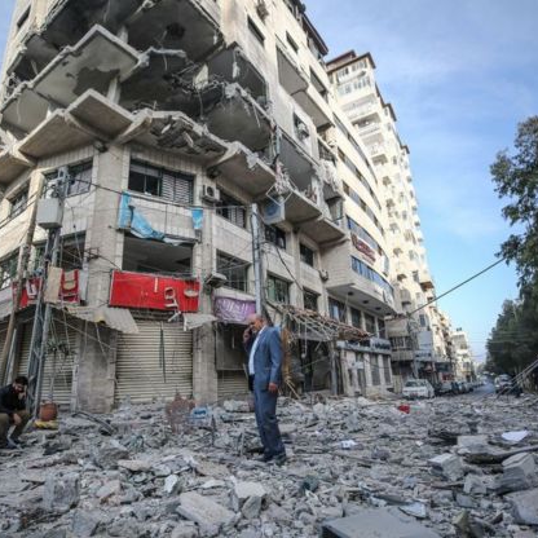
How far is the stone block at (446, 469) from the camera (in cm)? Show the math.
Opposite edges: (430, 465), (464, 465)
Actual size ≈ 35.7 cm
Size in the image = 464 − 430 = 34 px
Focal length ≈ 360 px
Distance = focal length × actual size ÷ size in the image = 360 × 35.7 ÷ 34 = 378.0 cm
